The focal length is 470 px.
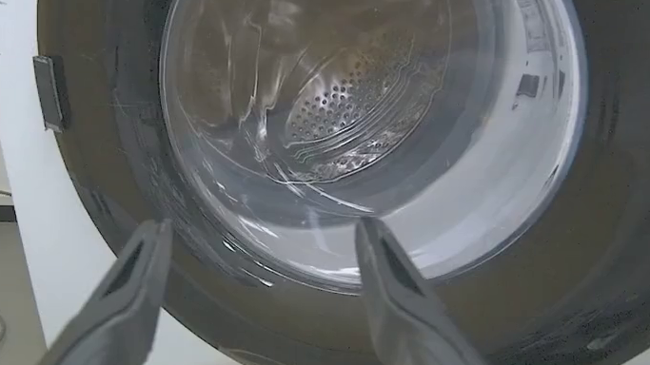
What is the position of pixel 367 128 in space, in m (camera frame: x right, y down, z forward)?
(0.043, -0.055, 0.499)

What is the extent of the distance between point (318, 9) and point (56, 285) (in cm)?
40.0

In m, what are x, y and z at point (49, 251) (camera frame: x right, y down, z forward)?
(-0.293, 0.074, 0.461)

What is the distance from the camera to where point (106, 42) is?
365 millimetres

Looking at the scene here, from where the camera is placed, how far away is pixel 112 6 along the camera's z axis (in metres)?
0.35

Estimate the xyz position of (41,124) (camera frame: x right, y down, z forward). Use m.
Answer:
(-0.259, -0.053, 0.401)

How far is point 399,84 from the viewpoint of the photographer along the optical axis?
482mm

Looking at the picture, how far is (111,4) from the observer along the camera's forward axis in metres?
0.35

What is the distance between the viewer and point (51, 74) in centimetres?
35.5

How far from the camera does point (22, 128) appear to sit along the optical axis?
40.0cm

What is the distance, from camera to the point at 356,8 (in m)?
0.44

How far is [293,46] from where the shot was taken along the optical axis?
450 mm

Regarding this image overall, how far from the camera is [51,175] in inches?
16.68
